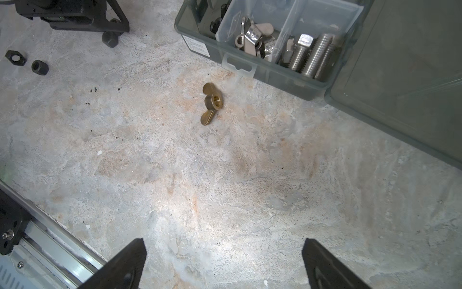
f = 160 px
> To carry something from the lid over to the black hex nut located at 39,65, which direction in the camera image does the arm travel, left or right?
Left.
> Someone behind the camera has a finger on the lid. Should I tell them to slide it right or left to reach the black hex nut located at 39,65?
Left.
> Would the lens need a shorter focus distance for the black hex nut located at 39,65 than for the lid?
No.
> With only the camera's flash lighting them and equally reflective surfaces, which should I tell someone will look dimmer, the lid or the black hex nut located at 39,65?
The black hex nut.
